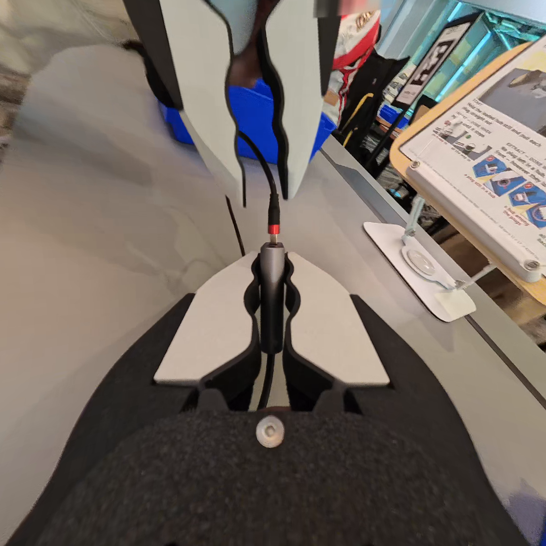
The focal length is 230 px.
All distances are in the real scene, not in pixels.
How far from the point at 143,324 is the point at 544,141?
0.491 metres

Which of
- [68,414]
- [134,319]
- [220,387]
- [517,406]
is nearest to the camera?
[220,387]

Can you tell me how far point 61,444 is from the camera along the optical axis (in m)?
0.121

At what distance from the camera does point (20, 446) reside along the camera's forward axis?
115mm

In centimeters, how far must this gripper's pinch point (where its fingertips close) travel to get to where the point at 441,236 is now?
168.2

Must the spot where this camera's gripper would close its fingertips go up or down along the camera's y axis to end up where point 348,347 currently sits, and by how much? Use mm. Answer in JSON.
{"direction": "down", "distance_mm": 33}

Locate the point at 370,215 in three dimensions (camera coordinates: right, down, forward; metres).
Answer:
(0.215, -0.127, 0.508)

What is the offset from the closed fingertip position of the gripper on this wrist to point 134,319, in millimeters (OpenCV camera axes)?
(-105, 45, 31)

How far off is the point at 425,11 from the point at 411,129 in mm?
6963

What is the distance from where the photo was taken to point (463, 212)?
0.960ft

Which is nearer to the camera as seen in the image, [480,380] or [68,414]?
[68,414]

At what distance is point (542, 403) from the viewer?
33.3 cm

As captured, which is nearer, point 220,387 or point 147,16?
point 220,387

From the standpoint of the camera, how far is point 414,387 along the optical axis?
0.202ft

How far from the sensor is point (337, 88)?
44.67 inches

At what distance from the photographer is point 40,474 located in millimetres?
113

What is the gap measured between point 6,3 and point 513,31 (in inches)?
300.84

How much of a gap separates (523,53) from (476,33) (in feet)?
25.266

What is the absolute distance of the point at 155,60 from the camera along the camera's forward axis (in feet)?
0.324

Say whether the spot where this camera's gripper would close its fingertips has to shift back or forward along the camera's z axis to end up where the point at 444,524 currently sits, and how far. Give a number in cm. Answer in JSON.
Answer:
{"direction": "back", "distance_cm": 10.5}

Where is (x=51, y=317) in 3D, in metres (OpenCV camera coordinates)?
(-0.149, 0.030, 0.154)

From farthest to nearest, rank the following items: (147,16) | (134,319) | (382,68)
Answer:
(382,68), (134,319), (147,16)

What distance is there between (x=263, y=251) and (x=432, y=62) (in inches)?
53.05

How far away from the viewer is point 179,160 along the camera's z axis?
33.0 centimetres

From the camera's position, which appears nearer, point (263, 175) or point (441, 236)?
point (263, 175)

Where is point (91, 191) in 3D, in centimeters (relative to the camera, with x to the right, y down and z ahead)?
(-18.3, -8.2, 23.1)

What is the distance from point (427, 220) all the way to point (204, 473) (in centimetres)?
307.1
